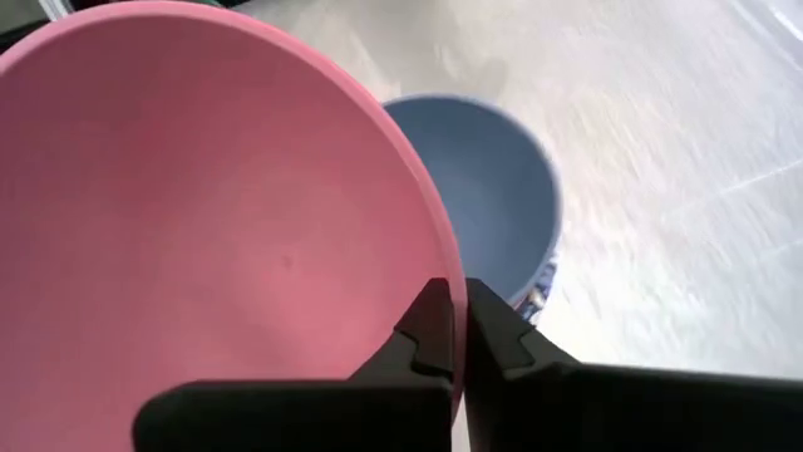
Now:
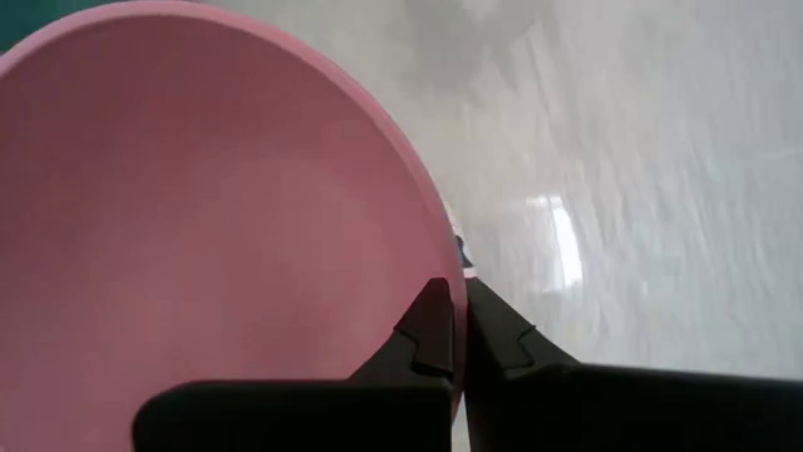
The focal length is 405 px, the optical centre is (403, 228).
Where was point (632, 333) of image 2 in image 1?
[662, 253]
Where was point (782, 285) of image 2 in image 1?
[755, 198]
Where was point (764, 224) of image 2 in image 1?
[726, 160]
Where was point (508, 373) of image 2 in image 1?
on the gripper
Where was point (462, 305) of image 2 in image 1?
on the gripper
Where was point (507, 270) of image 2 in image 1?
hidden
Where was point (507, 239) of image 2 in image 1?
hidden
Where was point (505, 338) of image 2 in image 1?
on the gripper
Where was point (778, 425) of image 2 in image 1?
on the gripper
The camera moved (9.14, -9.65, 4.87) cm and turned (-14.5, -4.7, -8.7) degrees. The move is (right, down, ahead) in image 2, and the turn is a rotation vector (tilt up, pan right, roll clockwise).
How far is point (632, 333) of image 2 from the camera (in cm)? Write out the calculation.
Match in image 1: (662, 253)
Lens distortion: small
Corrected for the turn = (662, 253) rotated by (14.5, 4.7, 8.7) degrees = (713, 193)
Disparity in y = 193 - 333 = -140 px
Pixels from centre = 193 - 228 = -35 px
Depth = (focal length × move down - pixels from centre × move ahead) / disparity = (405 × (-9.65) - (-35) × 4.87) / (-140) = (-3908.25 - (-170.45)) / (-140) = -3737.8 / (-140) = 26.7 cm
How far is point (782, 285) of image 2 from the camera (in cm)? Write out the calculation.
Match in image 1: (755, 198)
Lens distortion: small
Corrected for the turn = (755, 198) rotated by (14.5, 4.7, 8.7) degrees = (842, 149)
Disparity in y = 149 - 285 = -136 px
Pixels from centre = 149 - 228 = -79 px
Depth = (focal length × move down - pixels from centre × move ahead) / disparity = (405 × (-9.65) - (-79) × 4.87) / (-136) = (-3908.25 - (-384.73)) / (-136) = -3523.52 / (-136) = 25.9 cm
